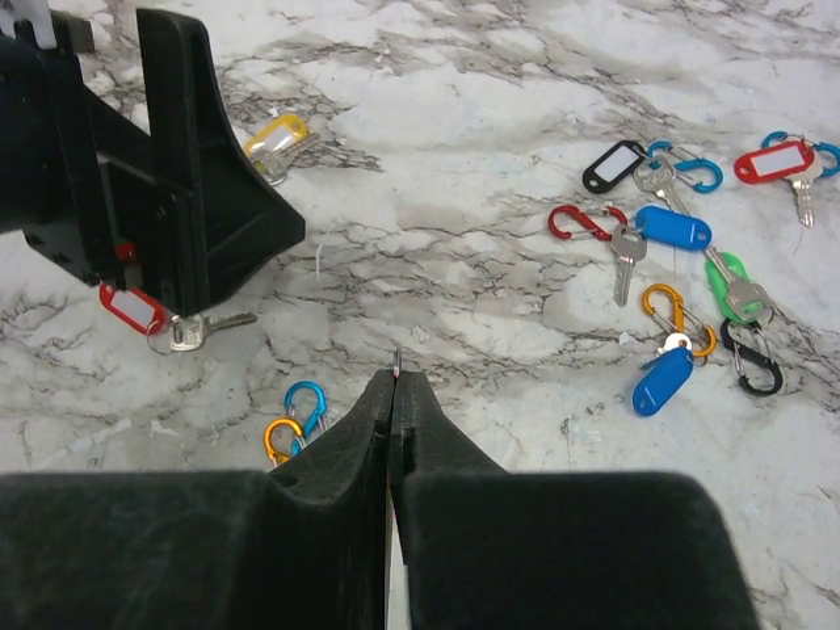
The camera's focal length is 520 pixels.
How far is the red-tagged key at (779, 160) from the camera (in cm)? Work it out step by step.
True size ≈ 4.9 cm
Edge pixels: (737, 174), (812, 151)
Size in the image = √((812 − 737)² + (174 − 151)²) = 78 px
Distance from the camera = focal length × true size ÷ size in the image = 520 × 4.9 ÷ 78 = 32.7 cm
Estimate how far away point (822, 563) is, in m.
0.27
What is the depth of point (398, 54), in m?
0.38
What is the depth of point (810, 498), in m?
0.28
